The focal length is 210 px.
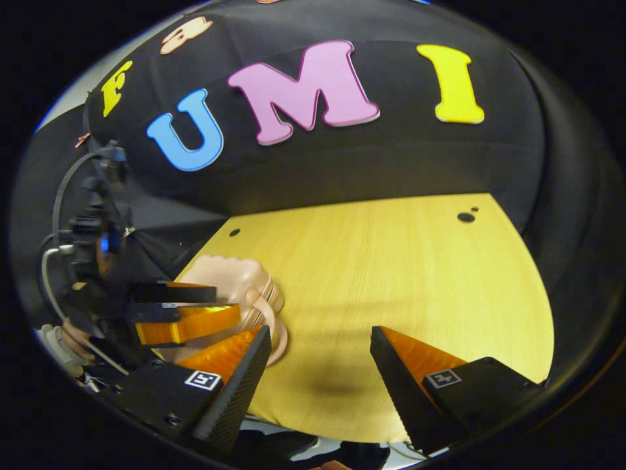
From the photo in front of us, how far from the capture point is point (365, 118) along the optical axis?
1.528ft

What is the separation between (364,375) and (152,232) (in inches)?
41.67

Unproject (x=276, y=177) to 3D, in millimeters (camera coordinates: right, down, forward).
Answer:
(-124, -226, 683)

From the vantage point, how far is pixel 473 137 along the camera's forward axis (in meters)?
0.410

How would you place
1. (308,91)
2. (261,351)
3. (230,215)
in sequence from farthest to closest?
(230,215) > (308,91) > (261,351)

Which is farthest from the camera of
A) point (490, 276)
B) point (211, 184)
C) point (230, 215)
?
point (230, 215)

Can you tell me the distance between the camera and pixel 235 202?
2.669ft

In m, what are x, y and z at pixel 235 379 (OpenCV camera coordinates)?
(-0.038, 0.078, 0.071)

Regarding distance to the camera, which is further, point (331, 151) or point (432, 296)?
point (331, 151)

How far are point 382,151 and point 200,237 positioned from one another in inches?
37.46

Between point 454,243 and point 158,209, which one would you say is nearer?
point 454,243

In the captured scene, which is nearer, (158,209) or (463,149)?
(463,149)

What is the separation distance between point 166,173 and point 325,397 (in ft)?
3.357

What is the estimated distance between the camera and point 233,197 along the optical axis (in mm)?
789

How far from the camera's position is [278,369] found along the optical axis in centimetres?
33.2

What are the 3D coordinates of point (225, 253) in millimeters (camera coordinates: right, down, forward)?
(-327, 77, 723)

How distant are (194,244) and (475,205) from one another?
124.1cm

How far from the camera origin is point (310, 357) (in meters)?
0.343

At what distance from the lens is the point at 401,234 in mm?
546

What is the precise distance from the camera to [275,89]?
42.6cm

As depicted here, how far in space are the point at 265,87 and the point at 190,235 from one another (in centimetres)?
87.5

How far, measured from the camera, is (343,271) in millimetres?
505

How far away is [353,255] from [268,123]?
494 mm
